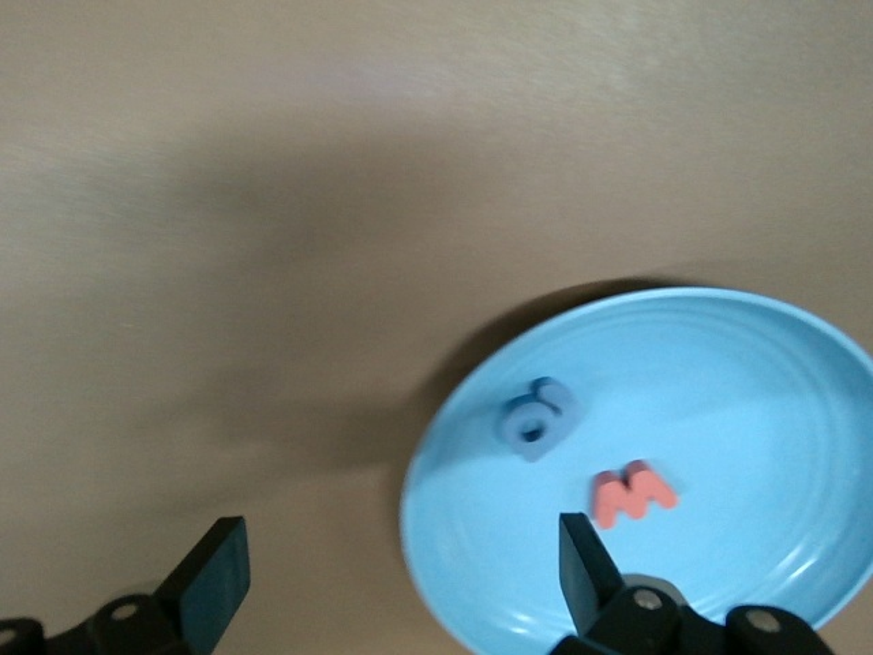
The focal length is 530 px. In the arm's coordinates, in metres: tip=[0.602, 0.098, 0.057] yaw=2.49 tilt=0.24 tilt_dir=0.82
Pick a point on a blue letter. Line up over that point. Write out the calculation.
Blue letter: at (535, 418)
Going straight down, the gripper lands at: (415, 424)
Offset right in the image: about 0.048 m
Offset up in the image: about 0.006 m
Image right, in the arm's axes = (cos(yaw), sin(yaw)) = (cos(2.49), sin(2.49)) = (-0.795, 0.606)
Image up, in the arm's axes = (-sin(yaw), cos(yaw)) = (-0.606, -0.795)
Move = offset right * image right + offset up * image up = 0.048 * (-0.795, 0.606) + 0.006 * (-0.606, -0.795) = (-0.042, 0.024) m
Target = tip + move = (0.602, 0.098) + (-0.042, 0.024) = (0.560, 0.122) m
Distance to move = sqrt((-0.042)^2 + 0.024^2) = 0.048 m
Lined up already (within 0.02 m)? 0.048 >= 0.02, so no
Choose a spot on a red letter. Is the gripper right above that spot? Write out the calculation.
Red letter: at (630, 493)
Going straight down, the gripper lands at: (415, 424)
Offset right in the image: about 0.090 m
Offset up in the image: about -0.029 m
Image right, in the arm's axes = (cos(yaw), sin(yaw)) = (cos(2.49), sin(2.49)) = (-0.795, 0.606)
Image up, in the arm's axes = (-sin(yaw), cos(yaw)) = (-0.606, -0.795)
Move = offset right * image right + offset up * image up = 0.090 * (-0.795, 0.606) + (-0.029) * (-0.606, -0.795) = (-0.054, 0.078) m
Target = tip + move = (0.602, 0.098) + (-0.054, 0.078) = (0.548, 0.176) m
Distance to move = sqrt((-0.054)^2 + 0.078^2) = 0.095 m
Lined up (within 0.02 m)? 0.095 >= 0.02, so no
